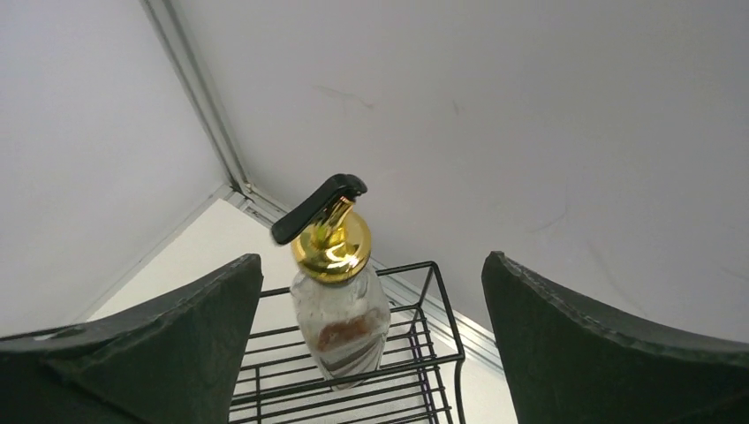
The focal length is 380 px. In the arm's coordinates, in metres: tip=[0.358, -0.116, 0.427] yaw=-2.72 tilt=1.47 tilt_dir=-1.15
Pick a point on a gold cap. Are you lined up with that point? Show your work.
Gold cap: pixel (326, 256)
Going straight down, the gripper lands at: (377, 407)
Gap right in the picture ≈ -0.027 m
Gap up in the picture ≈ 0.033 m
Picture right, in the arm's axes = (cos(yaw), sin(yaw)) = (cos(-2.72), sin(-2.72)) = (-0.912, -0.409)
Picture up, in the arm's axes = (-sin(yaw), cos(yaw)) = (0.409, -0.912)
Move = gap right · picture right + gap up · picture up = -0.027 · (-0.912, -0.409) + 0.033 · (0.409, -0.912) = (0.038, -0.019) m
Target = tip + move = (0.358, -0.116) + (0.038, -0.019) = (0.396, -0.135) m
Distance to move = √(0.038² + (-0.019)²) = 0.042 m
Lined up (within 0.02 m)? 0.042 ≥ 0.02, so no
